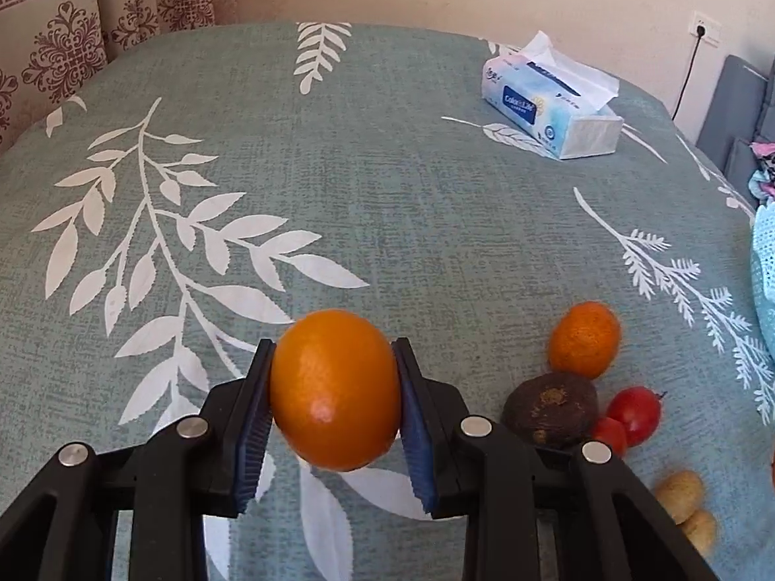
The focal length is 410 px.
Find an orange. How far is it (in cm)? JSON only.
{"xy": [332, 383], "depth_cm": 9.1}
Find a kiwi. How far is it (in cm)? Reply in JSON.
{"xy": [552, 410], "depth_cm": 13.1}
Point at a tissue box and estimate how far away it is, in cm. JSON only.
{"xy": [530, 95], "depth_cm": 31.4}
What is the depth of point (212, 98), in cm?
34.7
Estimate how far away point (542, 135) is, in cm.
31.6
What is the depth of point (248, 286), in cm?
20.3
